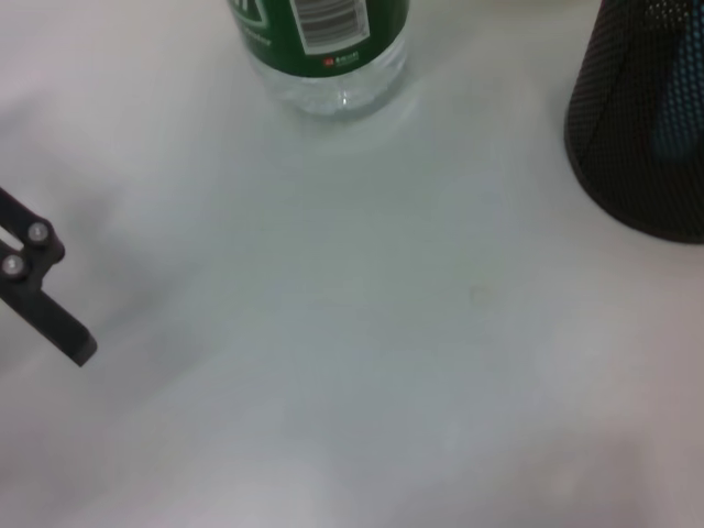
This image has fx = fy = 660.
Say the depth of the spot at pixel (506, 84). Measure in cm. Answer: 24.2
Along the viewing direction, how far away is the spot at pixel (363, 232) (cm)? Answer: 22.8
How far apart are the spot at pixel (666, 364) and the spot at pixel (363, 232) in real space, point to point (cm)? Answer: 10.3
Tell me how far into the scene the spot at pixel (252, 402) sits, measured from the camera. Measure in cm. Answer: 21.3
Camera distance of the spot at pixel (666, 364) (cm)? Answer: 20.2
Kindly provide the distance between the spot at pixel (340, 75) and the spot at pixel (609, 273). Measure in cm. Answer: 10.8
